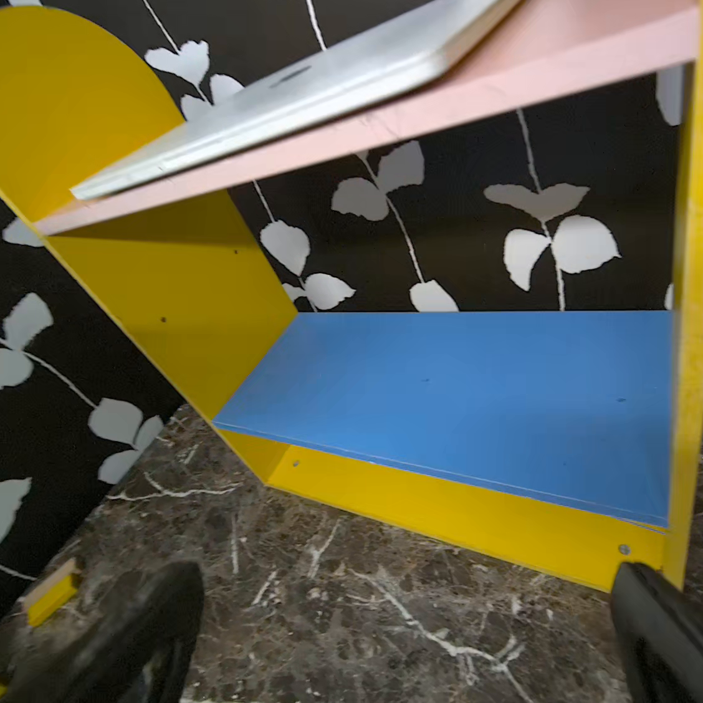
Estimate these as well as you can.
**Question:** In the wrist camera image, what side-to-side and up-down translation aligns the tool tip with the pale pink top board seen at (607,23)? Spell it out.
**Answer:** Right by seven centimetres / up by eleven centimetres.

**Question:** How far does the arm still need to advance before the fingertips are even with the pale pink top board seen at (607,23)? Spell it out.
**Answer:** Ten centimetres.

